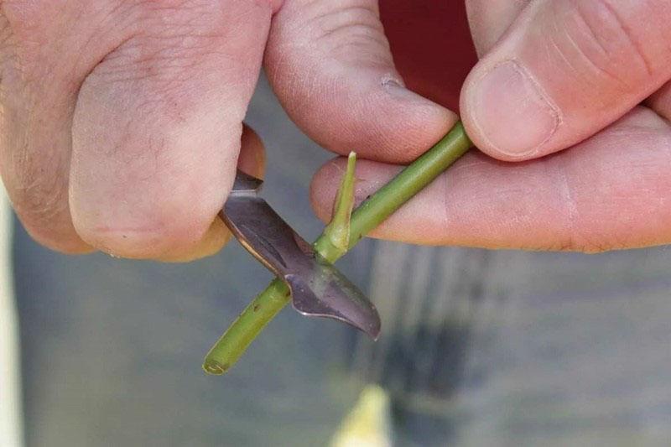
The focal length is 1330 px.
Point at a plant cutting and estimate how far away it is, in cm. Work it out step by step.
Location: (339, 240)
Endpoints: (203, 366), (462, 127)
Apparent size = sqrt((462 - 203)^2 + (366 - 127)^2) = 352 px
Physical size ≈ 6.7 cm
Depth = focal length * physical size / apparent size = 1330 * 6.7 / 352 = 25.3 cm
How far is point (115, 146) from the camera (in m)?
0.254
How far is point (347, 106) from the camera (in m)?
0.263
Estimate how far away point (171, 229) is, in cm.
25.7
